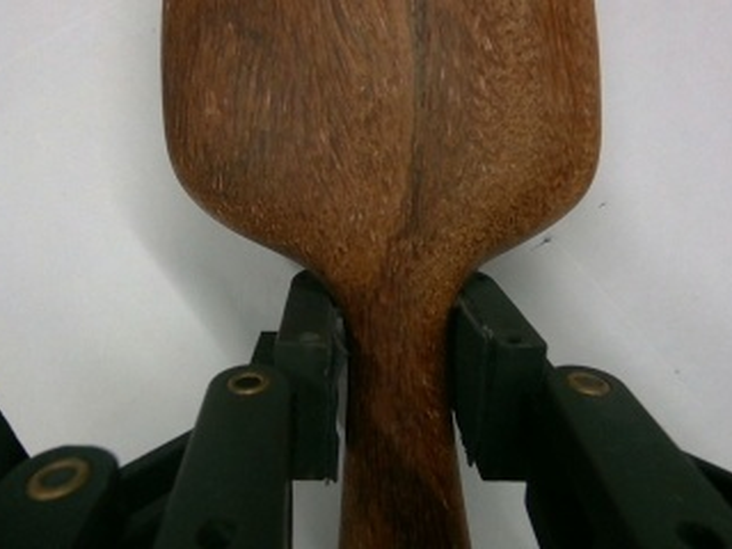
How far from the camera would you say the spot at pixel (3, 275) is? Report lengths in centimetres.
10.8 centimetres
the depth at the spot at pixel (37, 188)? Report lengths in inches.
4.5 inches
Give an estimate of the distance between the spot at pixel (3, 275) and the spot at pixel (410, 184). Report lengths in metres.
0.096 metres
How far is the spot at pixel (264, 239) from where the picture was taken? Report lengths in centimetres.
7.6 centimetres
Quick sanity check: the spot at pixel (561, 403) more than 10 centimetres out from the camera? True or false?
false
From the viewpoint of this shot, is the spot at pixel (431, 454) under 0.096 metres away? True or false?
true
